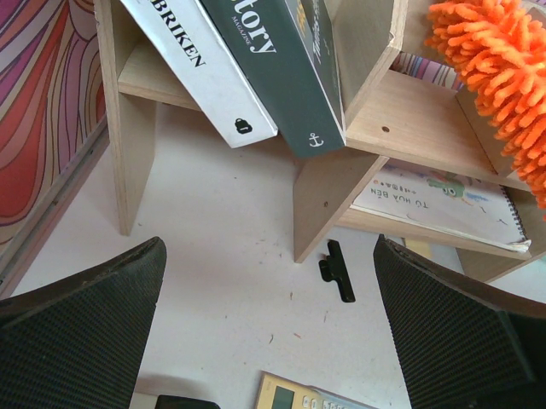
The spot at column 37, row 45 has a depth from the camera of 39.3 cm.
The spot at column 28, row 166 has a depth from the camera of 44.3 cm.
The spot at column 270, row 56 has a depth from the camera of 18.9 cm.
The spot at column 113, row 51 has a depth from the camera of 23.7 cm.
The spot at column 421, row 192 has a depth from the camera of 46.3 cm.
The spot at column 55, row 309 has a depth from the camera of 7.5 cm.
